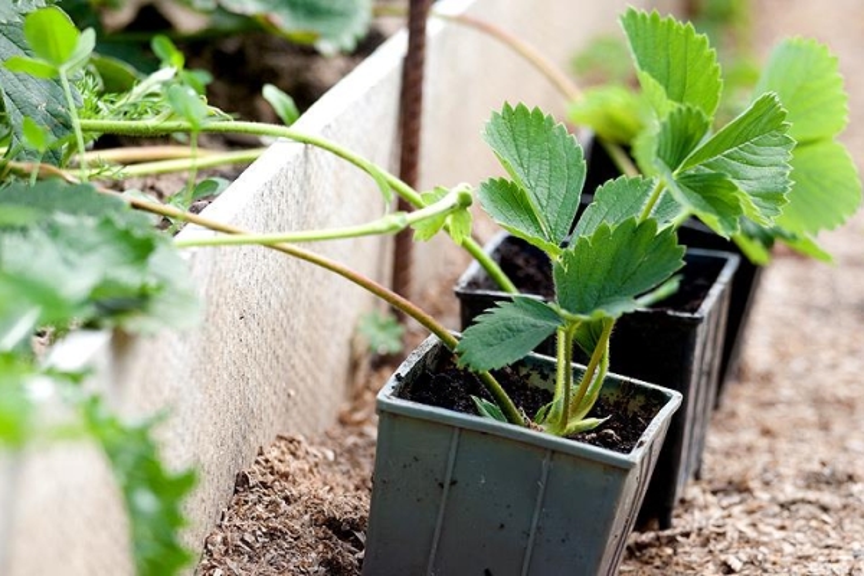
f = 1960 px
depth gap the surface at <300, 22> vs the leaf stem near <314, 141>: 0.275 m.
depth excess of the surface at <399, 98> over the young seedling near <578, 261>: 0.262 m.
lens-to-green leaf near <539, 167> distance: 0.666 m.
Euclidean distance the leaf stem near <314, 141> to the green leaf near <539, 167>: 0.078 m.
